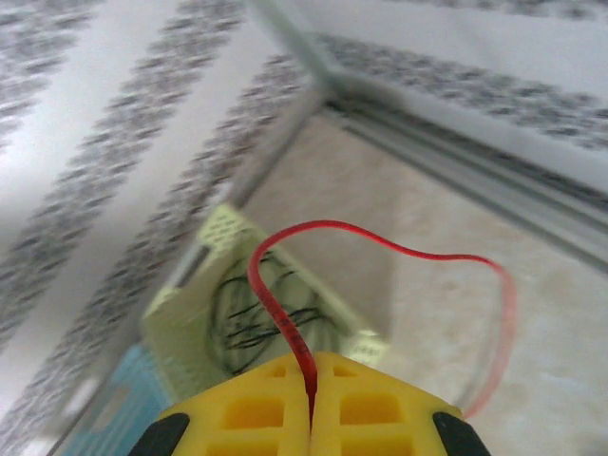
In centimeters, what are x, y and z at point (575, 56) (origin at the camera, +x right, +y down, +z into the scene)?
(16.6, -10.8, 22.7)

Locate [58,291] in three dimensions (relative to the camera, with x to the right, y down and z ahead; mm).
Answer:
(-372, 89, 560)

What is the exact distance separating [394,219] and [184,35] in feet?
1.149

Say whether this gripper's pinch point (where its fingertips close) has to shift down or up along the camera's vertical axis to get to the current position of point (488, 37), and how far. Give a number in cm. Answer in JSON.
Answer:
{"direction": "up", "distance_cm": 17.5}

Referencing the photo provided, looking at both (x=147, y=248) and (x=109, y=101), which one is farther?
(x=147, y=248)

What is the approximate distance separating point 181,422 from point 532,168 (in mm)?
433

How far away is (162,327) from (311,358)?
0.498 meters

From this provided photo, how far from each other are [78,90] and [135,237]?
22.3cm

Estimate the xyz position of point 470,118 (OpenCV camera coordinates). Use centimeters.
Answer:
(17.8, -12.1, 39.6)

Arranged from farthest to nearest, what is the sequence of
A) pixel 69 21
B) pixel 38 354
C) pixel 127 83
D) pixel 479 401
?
pixel 38 354
pixel 127 83
pixel 69 21
pixel 479 401

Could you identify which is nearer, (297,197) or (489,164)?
(489,164)

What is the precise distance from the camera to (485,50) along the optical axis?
282mm

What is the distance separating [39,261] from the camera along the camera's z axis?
525 millimetres

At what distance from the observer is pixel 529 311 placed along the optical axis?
313 millimetres

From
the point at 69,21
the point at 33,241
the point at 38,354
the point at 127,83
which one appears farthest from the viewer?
the point at 38,354

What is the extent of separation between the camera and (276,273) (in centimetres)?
50.3

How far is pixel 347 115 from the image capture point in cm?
57.3

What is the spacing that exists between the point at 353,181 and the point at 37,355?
572 mm

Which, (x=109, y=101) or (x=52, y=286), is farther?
(x=52, y=286)

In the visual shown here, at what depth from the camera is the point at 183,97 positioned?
510 millimetres

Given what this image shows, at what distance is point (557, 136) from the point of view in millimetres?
312

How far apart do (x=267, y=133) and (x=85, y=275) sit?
35.9 cm

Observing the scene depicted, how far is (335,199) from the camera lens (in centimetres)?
49.8

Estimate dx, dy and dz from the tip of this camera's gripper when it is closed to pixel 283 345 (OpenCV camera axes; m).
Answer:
(-0.026, 0.102, 0.358)

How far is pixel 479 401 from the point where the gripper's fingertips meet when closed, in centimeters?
28.1

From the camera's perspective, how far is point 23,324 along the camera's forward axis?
55.8 centimetres

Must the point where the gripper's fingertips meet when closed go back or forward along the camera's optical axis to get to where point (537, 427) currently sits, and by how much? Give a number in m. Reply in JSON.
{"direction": "forward", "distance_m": 0.187}
